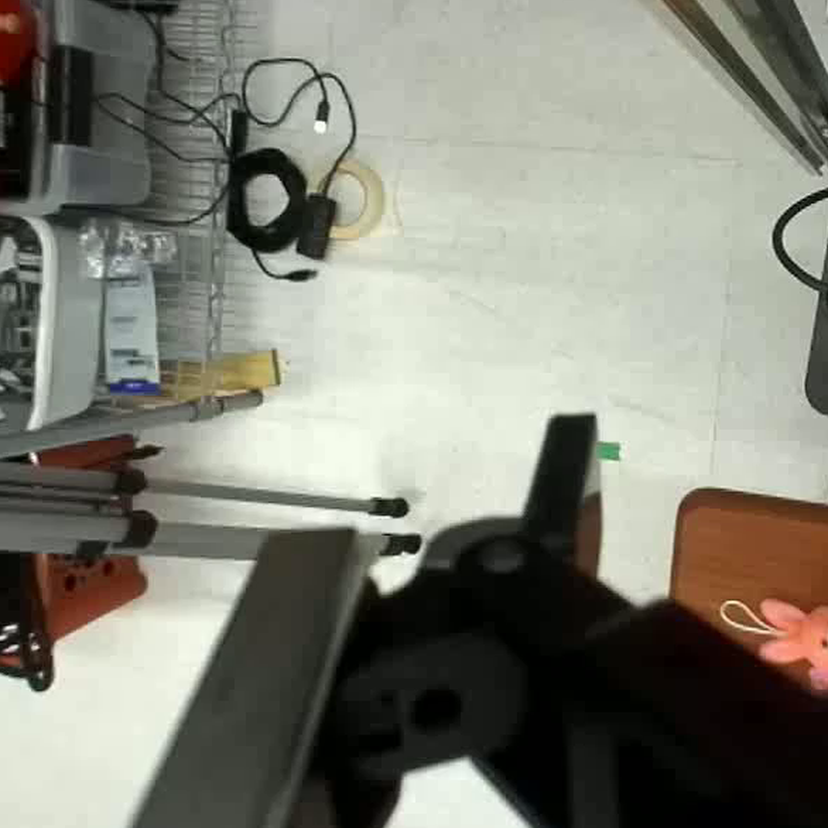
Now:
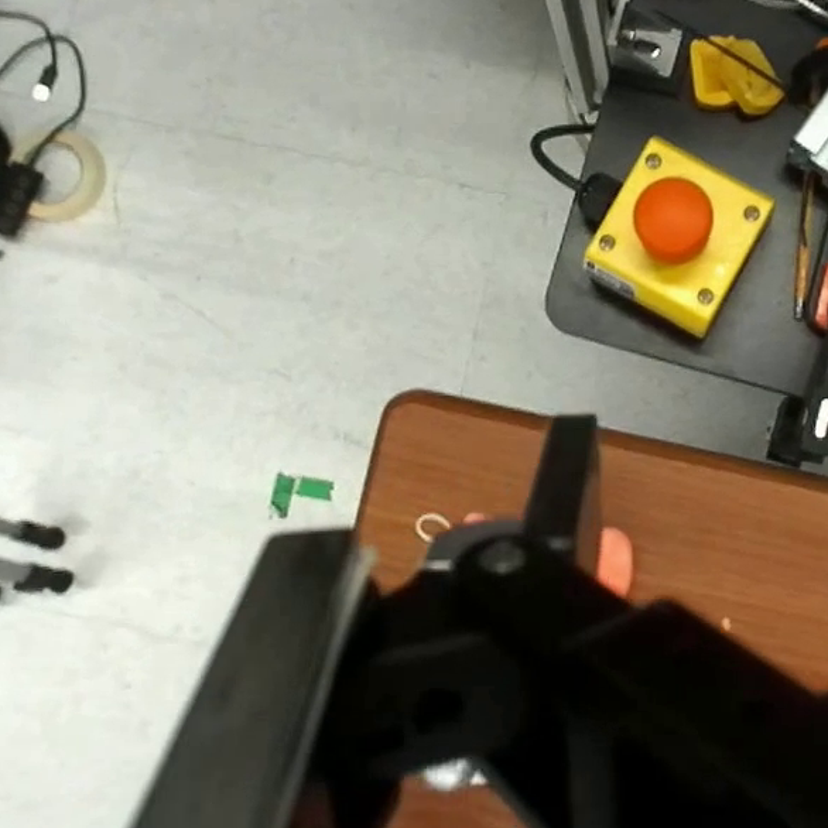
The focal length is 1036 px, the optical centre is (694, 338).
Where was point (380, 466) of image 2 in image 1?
[683, 562]
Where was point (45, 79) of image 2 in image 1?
[321, 114]
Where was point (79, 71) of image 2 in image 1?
[347, 101]
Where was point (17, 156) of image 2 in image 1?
[312, 188]
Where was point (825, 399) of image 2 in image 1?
out of view
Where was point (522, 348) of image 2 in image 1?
[773, 303]
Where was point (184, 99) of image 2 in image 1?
[437, 112]
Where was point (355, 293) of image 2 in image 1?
[612, 273]
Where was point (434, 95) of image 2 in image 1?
[657, 72]
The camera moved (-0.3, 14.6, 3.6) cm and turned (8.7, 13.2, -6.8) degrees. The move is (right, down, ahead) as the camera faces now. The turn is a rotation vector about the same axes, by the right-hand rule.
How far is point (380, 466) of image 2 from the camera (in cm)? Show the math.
Same point in image 1: (683, 562)
Lens distortion: small
Without the rotation = (683, 562) rotated by (-8.7, -13.2, 6.8) degrees = (394, 727)
Disparity in y = 727 - 466 = 261 px
Pixels from centre = 727 - 338 = 389 px
Depth = (focal length * move down - pixels from centre * move ahead) / disparity = (1036 * 14.6 - 389 * 3.6) / 261 = (15125.6 - 1400.4) / 261 = 13725.2 / 261 = 52.6 cm
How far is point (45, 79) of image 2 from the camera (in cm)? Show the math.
Same point in image 1: (321, 114)
Lens distortion: small
Without the rotation = (321, 114) rotated by (-8.7, -13.2, 6.8) degrees = (60, 198)
Disparity in y = 198 - 79 = 119 px
Pixels from centre = 198 - 338 = -140 px
Depth = (focal length * move down - pixels from centre * move ahead) / disparity = (1036 * 14.6 - (-140) * 3.6) / 119 = (15125.6 - (-504)) / 119 = 15629.6 / 119 = 131.3 cm
